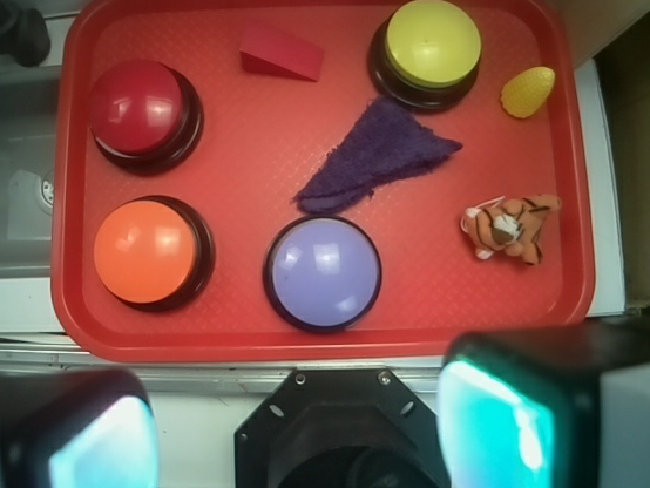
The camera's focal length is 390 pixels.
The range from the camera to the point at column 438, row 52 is 28.1 cm.
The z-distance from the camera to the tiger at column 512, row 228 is 27.1 cm.
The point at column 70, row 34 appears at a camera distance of 28.8 cm.
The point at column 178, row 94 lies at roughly 27.6 cm from the camera.
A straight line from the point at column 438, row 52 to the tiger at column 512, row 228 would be 13.7 cm long.
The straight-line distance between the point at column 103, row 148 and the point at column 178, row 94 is 7.1 cm.
